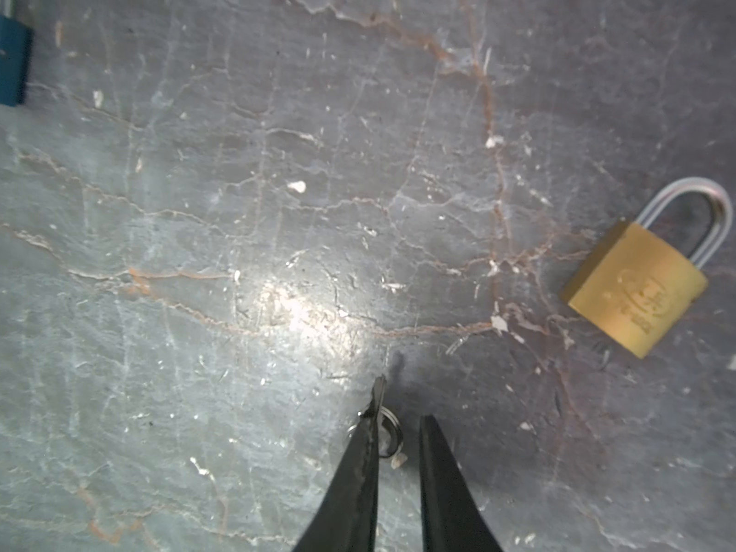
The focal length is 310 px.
**If the brass padlock rolls and bumps the key at (392, 437), does the key at (392, 437) get pushed right or left as the camera sees it?**
left

**Shove the key at (392, 437) away from the brass padlock: does it go right or left in this picture?**
left

